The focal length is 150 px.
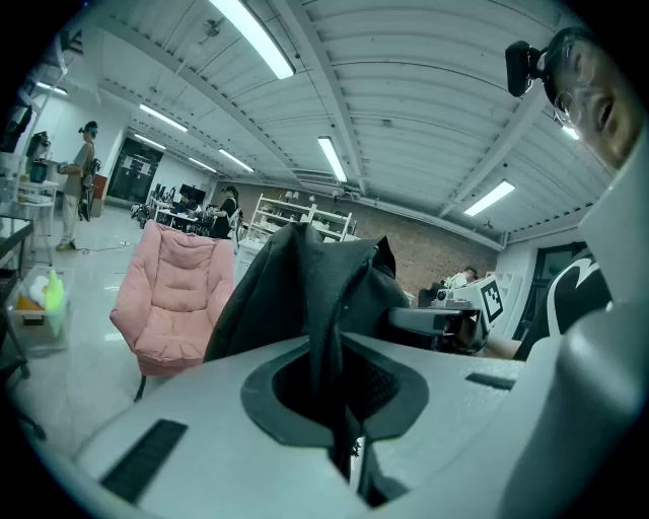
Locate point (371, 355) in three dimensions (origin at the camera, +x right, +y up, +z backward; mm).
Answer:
(25, -53, -75)

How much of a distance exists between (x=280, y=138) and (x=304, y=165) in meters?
1.075

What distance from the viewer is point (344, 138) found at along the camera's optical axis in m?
1.987

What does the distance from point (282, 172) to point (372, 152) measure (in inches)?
118.58

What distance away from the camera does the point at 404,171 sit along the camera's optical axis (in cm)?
254.4

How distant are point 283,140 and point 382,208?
285.8cm

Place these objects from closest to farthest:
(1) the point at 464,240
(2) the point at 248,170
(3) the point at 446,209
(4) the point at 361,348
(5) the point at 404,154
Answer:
(4) the point at 361,348 < (5) the point at 404,154 < (3) the point at 446,209 < (1) the point at 464,240 < (2) the point at 248,170

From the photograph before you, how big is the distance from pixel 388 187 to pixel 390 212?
2.368 ft

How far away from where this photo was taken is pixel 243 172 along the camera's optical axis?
193.87 inches

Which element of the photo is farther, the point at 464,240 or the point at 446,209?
the point at 464,240

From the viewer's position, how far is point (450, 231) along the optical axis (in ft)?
11.057

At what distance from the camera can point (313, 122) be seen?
2.035 metres

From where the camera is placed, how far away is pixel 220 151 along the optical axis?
2.981 m

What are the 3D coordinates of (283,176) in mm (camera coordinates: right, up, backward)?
(-1387, 2642, -4472)

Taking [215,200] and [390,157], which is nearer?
[390,157]

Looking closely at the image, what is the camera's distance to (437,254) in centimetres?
342.0

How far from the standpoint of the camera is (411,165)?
7.515 feet

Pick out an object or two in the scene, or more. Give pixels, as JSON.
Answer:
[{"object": "backpack", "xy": [327, 304]}]
